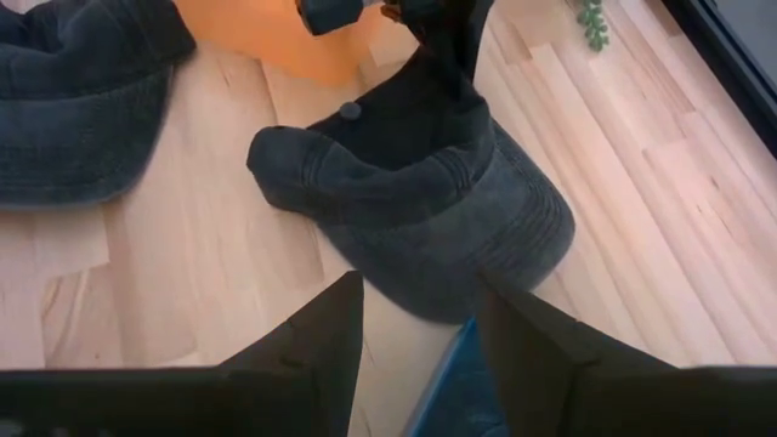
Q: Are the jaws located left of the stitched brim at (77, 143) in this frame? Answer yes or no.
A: no
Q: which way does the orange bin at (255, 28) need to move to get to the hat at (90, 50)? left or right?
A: left
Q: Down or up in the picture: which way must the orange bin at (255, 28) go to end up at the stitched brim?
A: down
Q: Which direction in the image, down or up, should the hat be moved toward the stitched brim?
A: down
